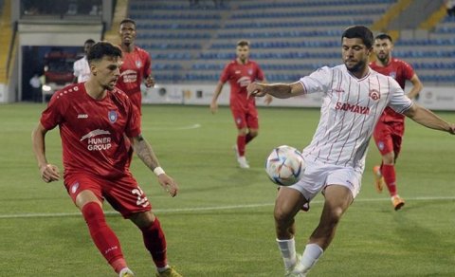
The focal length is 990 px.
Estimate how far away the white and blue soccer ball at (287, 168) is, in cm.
729.7
